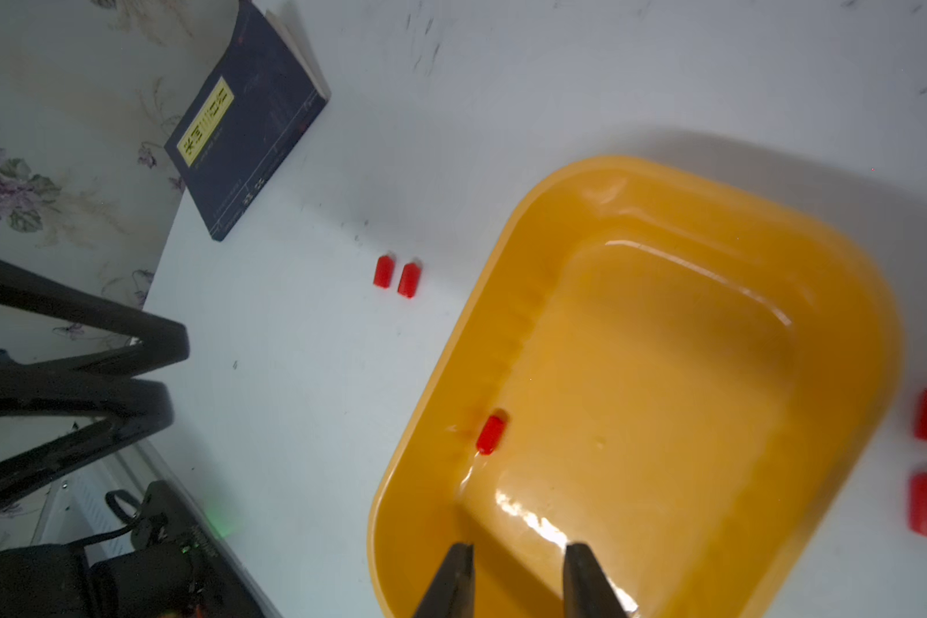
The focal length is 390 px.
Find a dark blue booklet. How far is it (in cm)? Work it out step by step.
Location: (260, 99)
Edge pixels: (199, 212), (290, 38)
Apparent size = √((290 − 199)² + (212 − 38)²) = 196 px
True size ≈ 18.6 cm
Distance = focal length × true size ÷ apparent size = 390 × 18.6 ÷ 196 = 37.0 cm
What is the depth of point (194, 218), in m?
0.425
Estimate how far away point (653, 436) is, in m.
0.212
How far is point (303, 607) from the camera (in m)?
0.303
